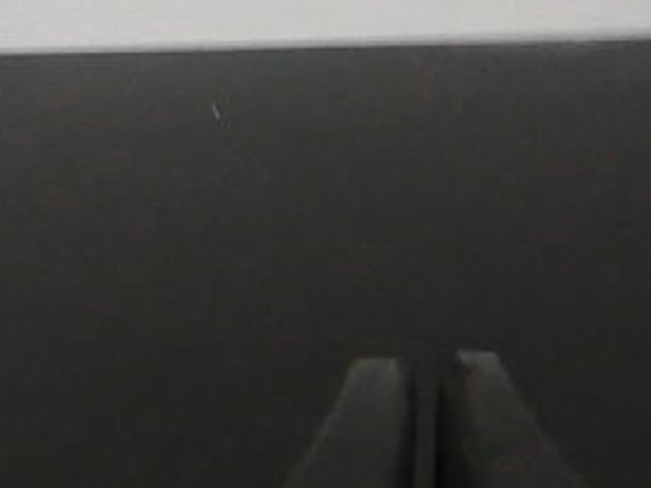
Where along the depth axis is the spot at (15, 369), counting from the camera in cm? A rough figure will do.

53 centimetres

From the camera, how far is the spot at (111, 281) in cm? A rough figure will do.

59 centimetres

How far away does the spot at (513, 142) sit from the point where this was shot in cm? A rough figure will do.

70 centimetres

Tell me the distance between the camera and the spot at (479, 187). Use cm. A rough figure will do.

65 centimetres

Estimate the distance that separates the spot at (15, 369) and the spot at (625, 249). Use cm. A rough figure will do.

29 centimetres

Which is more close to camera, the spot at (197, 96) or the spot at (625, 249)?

the spot at (625, 249)

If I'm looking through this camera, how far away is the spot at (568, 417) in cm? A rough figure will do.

47 centimetres

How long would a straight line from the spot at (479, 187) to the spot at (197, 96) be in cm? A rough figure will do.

23 centimetres

